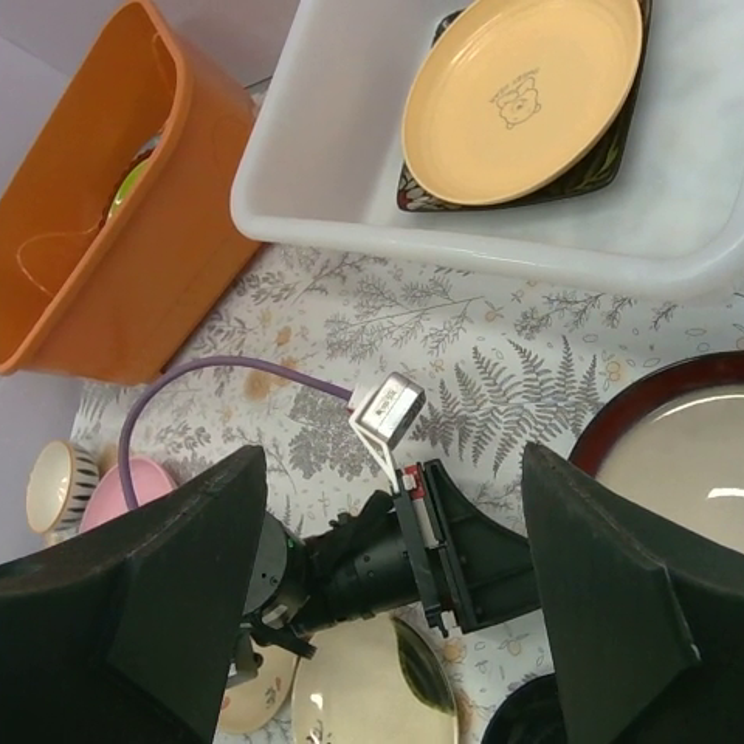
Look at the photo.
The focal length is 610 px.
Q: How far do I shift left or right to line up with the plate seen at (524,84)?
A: right by 9.8 cm
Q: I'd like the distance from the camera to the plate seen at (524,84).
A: 47.4 cm
